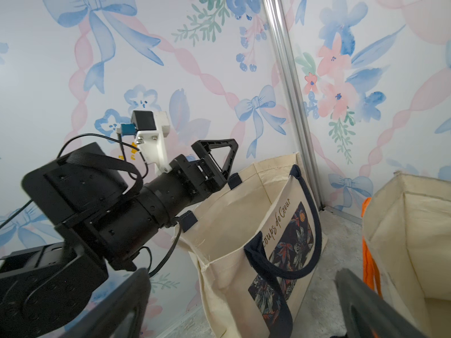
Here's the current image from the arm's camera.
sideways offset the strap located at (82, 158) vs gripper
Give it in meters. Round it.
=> 0.17m left
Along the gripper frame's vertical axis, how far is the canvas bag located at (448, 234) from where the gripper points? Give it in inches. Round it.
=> 4in down
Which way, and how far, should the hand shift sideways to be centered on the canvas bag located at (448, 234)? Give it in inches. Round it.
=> 11in right
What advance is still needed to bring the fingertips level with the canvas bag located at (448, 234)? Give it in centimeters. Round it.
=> about 14cm
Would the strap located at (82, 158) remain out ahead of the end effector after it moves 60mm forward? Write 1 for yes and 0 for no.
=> 1
